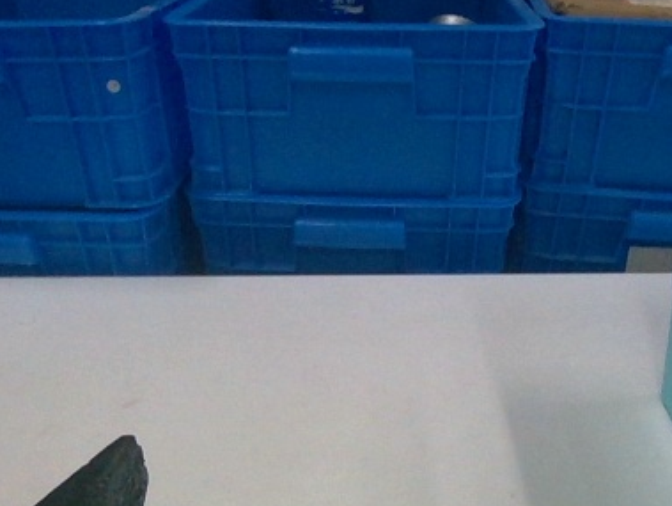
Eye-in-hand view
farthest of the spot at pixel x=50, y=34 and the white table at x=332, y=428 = The spot at pixel x=50, y=34
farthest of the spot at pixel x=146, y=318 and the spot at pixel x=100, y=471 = The spot at pixel x=146, y=318
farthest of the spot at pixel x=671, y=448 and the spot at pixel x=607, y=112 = The spot at pixel x=607, y=112
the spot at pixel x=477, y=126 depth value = 0.617 m
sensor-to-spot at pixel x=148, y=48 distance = 0.593 m
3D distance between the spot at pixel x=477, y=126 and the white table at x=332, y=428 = 0.298 m
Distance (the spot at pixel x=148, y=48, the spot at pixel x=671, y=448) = 0.486 m
